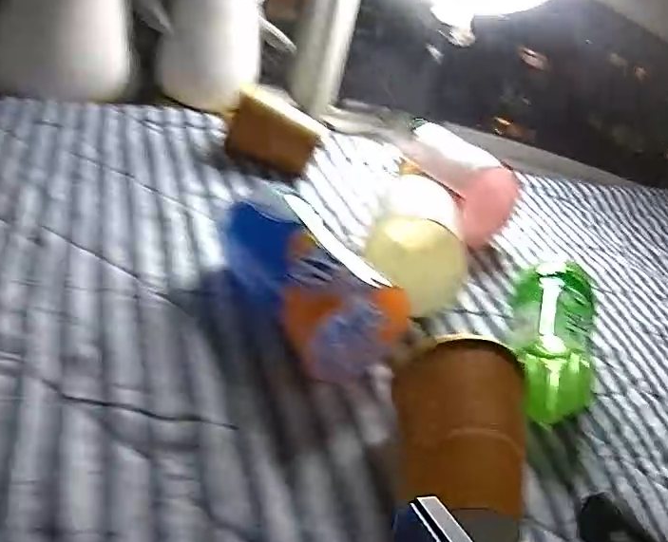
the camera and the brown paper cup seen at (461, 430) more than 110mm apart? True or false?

true

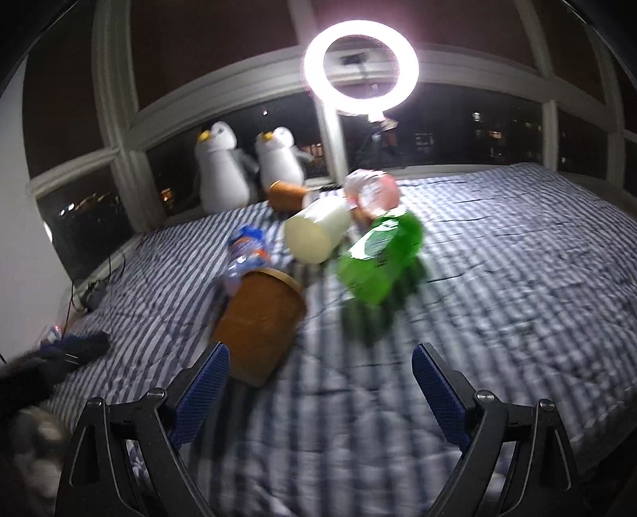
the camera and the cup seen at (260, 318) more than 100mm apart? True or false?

true

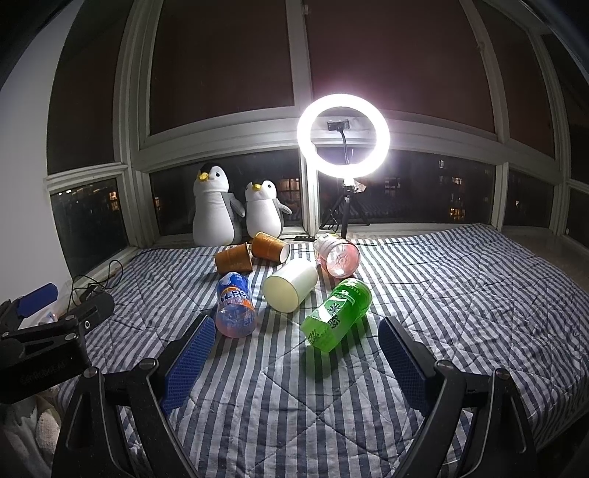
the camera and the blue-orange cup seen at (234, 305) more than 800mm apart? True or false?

false

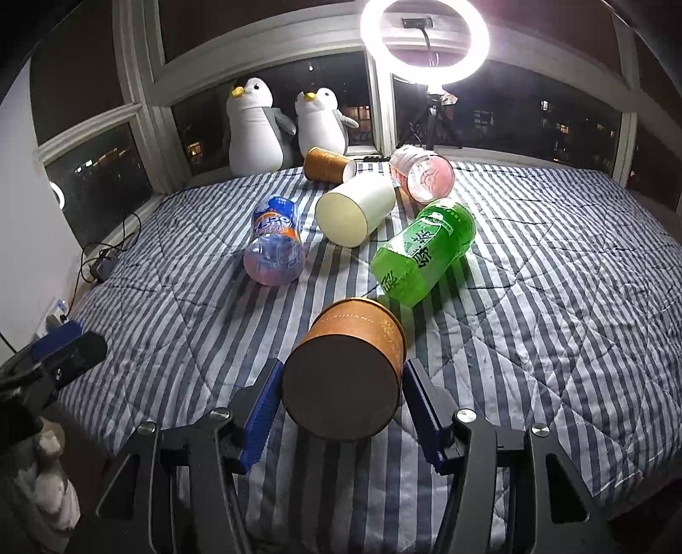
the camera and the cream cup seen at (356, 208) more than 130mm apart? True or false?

true

